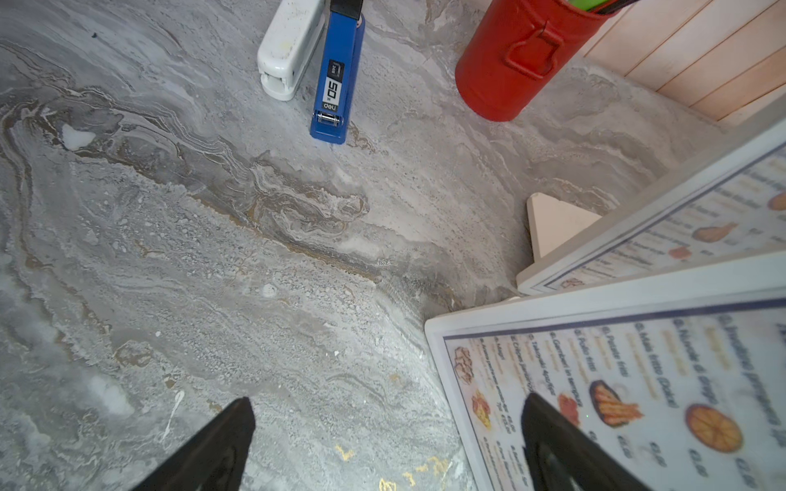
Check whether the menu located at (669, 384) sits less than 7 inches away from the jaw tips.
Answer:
yes
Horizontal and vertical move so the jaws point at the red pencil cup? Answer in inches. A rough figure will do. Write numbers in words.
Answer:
right: five inches; up: five inches
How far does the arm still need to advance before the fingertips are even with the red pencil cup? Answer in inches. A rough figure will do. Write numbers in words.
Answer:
eight inches
